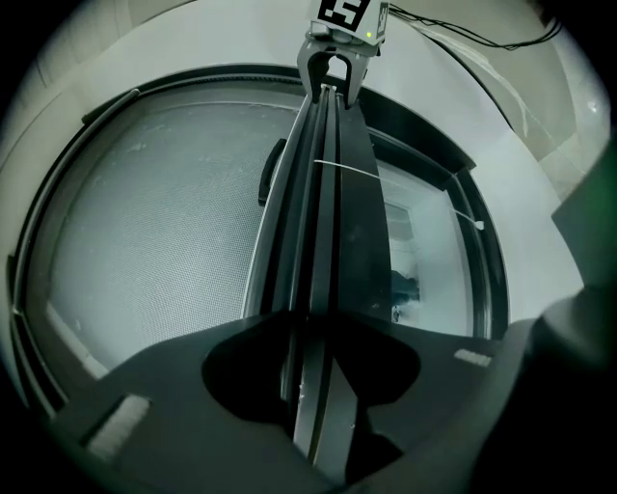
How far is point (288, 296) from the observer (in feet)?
0.341

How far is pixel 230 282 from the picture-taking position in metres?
0.173

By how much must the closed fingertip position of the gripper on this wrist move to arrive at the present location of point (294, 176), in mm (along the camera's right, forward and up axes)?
(-23, 23, 118)

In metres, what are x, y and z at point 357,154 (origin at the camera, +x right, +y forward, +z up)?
(0.056, 0.155, 0.106)

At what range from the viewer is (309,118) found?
0.520 feet

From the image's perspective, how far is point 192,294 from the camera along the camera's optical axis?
15.7 centimetres

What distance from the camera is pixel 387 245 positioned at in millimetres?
130

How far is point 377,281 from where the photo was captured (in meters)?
0.120

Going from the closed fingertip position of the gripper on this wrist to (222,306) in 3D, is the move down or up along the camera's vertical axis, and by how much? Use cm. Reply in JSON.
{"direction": "down", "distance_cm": 2.7}

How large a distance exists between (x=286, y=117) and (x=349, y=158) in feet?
1.056

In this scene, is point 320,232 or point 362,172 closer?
point 320,232

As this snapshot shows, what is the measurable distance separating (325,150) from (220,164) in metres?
0.212

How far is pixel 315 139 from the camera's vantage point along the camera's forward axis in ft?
0.489

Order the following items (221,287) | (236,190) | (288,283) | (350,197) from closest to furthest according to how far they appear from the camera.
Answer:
(288,283), (350,197), (221,287), (236,190)

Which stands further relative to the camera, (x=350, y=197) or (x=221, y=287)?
(x=221, y=287)

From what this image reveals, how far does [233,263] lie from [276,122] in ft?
1.190

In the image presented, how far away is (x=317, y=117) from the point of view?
16.1cm

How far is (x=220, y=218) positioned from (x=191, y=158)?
178mm

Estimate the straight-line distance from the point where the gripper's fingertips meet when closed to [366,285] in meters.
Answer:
0.045

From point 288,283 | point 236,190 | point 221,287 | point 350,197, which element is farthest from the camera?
point 236,190

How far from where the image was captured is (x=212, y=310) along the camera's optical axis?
0.157 m

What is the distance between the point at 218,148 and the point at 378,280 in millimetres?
368

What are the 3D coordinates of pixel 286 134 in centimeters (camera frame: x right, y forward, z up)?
(-5.4, 29.1, 25.2)

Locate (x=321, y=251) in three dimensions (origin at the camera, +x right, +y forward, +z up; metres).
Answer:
(0.009, 0.115, -0.006)

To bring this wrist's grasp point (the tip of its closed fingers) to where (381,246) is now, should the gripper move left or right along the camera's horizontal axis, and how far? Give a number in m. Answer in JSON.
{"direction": "right", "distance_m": 0.059}

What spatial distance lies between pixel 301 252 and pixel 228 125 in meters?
0.394

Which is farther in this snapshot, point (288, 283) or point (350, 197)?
point (350, 197)
